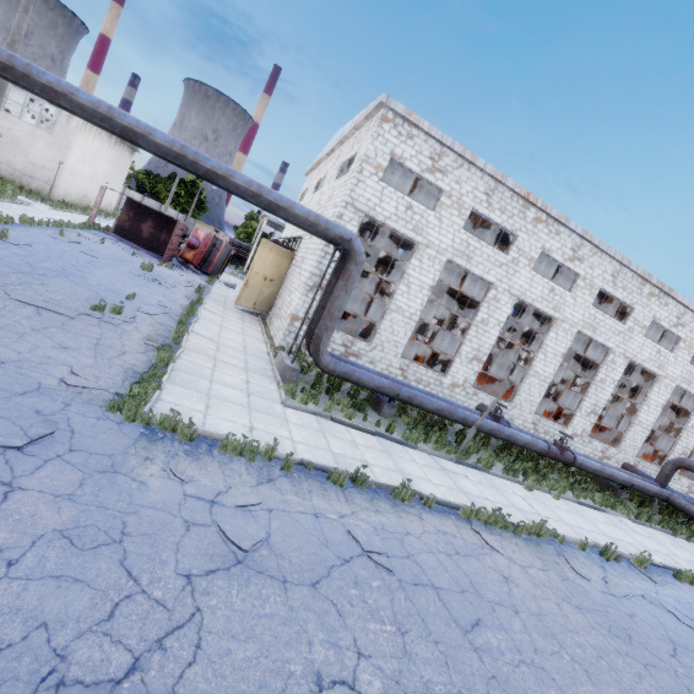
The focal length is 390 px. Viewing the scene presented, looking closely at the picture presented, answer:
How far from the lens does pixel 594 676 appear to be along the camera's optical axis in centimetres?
594

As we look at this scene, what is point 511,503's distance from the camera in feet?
38.3

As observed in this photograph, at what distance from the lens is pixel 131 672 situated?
3304mm

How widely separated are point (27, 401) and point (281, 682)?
5.35 metres

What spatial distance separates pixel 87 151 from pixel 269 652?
4169 centimetres

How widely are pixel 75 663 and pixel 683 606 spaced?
13.2m

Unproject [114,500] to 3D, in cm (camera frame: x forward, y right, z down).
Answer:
(494, -290, 191)

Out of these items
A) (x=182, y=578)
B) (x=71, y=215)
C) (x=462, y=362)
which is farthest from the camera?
(x=71, y=215)

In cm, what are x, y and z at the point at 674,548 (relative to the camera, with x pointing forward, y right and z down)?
(1517, 1240, 759)

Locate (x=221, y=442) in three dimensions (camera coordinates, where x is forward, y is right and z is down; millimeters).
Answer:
(7480, -2386, 1783)

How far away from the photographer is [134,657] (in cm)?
341

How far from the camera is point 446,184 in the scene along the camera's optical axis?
681 inches

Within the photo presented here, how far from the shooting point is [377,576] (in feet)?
19.1

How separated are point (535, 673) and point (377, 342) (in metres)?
13.8

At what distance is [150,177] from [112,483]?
7142 centimetres

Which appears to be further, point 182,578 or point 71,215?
point 71,215

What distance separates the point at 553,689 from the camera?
530 cm

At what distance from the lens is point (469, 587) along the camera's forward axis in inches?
261

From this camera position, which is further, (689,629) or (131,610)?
(689,629)

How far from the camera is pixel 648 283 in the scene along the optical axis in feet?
71.5

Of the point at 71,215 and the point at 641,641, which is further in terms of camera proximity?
the point at 71,215

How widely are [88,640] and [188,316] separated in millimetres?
11763

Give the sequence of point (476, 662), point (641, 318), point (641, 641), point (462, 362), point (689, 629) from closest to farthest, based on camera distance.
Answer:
point (476, 662)
point (641, 641)
point (689, 629)
point (462, 362)
point (641, 318)
